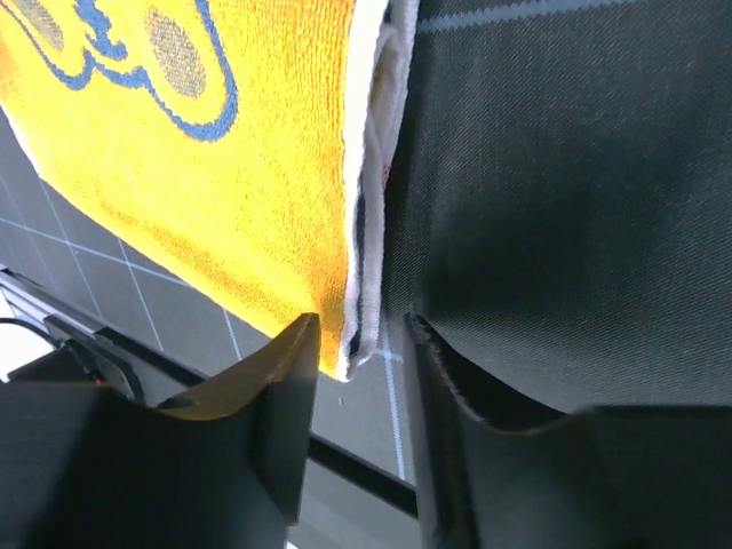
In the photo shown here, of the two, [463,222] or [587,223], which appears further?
[463,222]

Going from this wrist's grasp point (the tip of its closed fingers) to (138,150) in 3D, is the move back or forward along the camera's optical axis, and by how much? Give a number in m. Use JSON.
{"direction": "forward", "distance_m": 0.030}

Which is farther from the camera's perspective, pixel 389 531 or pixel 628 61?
pixel 389 531

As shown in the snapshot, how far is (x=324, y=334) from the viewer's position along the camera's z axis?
154 millimetres

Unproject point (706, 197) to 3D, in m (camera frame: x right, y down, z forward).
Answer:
(0.069, -0.016, 0.090)

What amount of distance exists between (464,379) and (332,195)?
6.3 centimetres

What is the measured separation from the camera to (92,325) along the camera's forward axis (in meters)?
0.415

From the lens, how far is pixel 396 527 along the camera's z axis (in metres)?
0.221

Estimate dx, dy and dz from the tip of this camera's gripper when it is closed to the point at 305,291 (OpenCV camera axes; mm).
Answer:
(-18, -12, 4)

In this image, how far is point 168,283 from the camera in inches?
10.63

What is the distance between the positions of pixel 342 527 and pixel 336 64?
0.817 feet

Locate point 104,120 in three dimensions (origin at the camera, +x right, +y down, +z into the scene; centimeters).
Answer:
(-11.2, -6.5, 18.8)

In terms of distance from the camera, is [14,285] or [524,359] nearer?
[524,359]

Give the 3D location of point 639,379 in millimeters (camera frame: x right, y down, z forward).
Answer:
(70, 27, 115)

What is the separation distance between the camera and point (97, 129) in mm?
196

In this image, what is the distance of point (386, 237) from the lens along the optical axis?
148mm

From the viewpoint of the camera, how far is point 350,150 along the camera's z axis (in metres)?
0.113

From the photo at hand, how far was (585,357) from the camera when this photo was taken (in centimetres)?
12.2

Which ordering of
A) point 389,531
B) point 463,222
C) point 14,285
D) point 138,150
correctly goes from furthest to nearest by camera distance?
point 14,285 > point 389,531 > point 138,150 > point 463,222

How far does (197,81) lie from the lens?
14.0 cm

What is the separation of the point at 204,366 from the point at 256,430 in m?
0.240

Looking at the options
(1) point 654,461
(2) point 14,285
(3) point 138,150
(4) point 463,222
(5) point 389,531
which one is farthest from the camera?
(2) point 14,285

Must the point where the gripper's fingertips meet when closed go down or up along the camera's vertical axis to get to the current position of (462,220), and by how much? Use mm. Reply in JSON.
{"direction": "up", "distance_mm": 33}

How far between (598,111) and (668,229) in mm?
30

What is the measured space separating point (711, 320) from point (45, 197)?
0.420 metres

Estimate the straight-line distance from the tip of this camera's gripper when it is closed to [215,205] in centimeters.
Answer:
7.0

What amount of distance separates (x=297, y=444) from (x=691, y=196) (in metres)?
0.105
